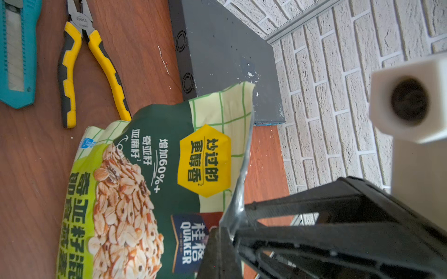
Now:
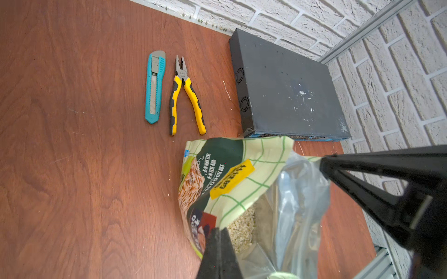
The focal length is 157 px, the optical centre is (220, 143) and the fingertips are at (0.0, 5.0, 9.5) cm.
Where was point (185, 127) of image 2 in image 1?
[96, 113]
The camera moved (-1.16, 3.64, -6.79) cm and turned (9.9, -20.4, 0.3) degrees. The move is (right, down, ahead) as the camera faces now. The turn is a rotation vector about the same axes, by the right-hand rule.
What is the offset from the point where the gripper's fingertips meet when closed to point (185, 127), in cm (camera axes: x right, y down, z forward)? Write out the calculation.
Same point in image 1: (96, 113)
Lens distortion: small
With the camera's turn undone = (96, 113) rotated by (-9.9, 20.4, -0.3) degrees = (170, 144)
Shift in y = 144 - 127 = 17 px
Pixels from centre = 144 - 143 = 1 px
Depth = (focal length * move down - pixels from centre * move ahead) / shift = (157 * 3.64 - 1 * (-6.79)) / 17 = (571.48 - (-6.79)) / 17 = 578.27 / 17 = 34.0 cm
Right of the camera ≈ -7.4 cm
Down from the camera ≈ -3.3 cm
Offset = (right, down, depth) - fingertips = (-7.4, -3.3, 34.0) - (0.0, 5.0, 9.5) = (-7.4, -8.3, 24.5) cm
Is that point where the fingertips would close? no
